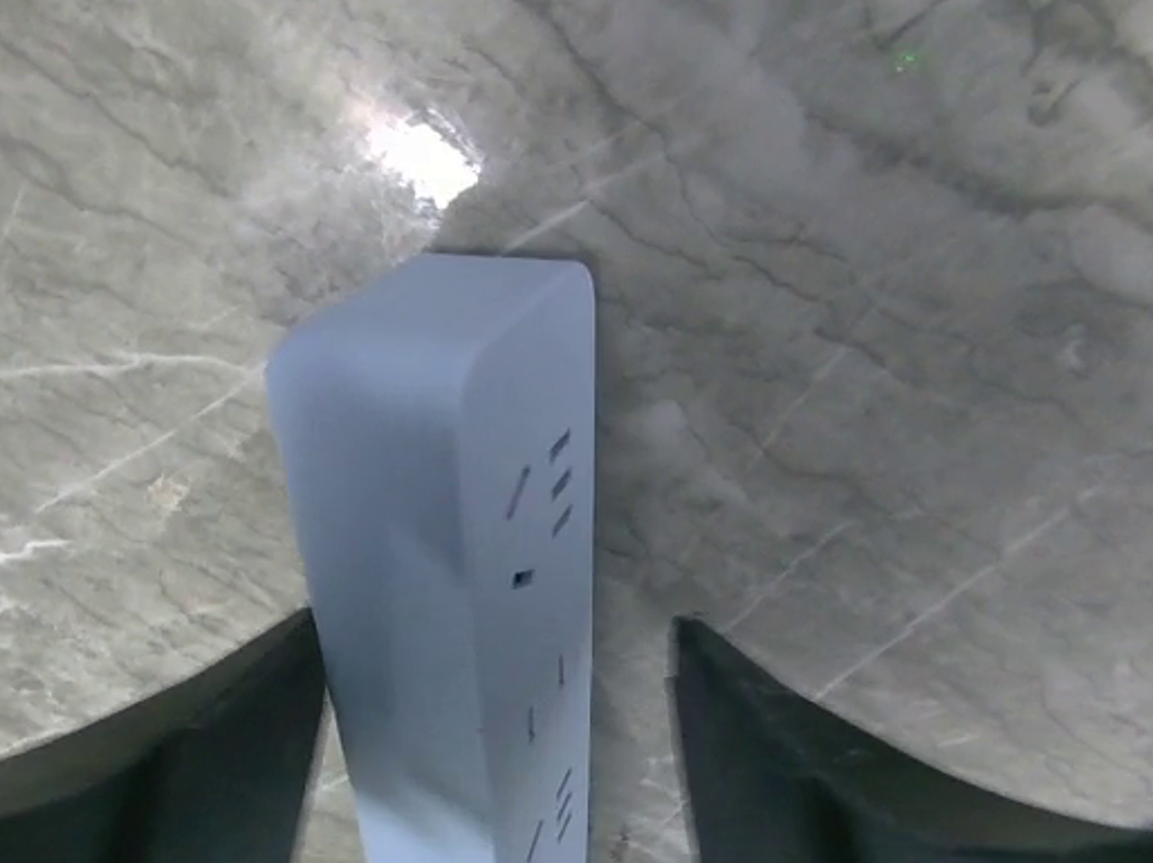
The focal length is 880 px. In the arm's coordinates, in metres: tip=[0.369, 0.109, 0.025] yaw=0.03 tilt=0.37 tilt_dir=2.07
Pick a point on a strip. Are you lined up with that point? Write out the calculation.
Strip: at (460, 545)
Where the gripper would land: (500, 632)
Gap right in the picture ≈ 0.003 m
Gap up in the picture ≈ 0.037 m
Picture right, in the arm's axes = (cos(yaw), sin(yaw)) = (cos(0.03), sin(0.03)) = (1.000, 0.030)
Picture up, in the arm's axes = (-sin(yaw), cos(yaw)) = (-0.030, 1.000)
Move = gap right × picture right + gap up × picture up = 0.003 × (1.000, 0.030) + 0.037 × (-0.030, 1.000) = (0.002, 0.037) m
New position = tip + move = (0.369, 0.109) + (0.002, 0.037) = (0.371, 0.146) m
Length of the move = √(0.002² + 0.037²) = 0.037 m
Lined up (within 0.02 m)? 0.037 ≥ 0.02, so no
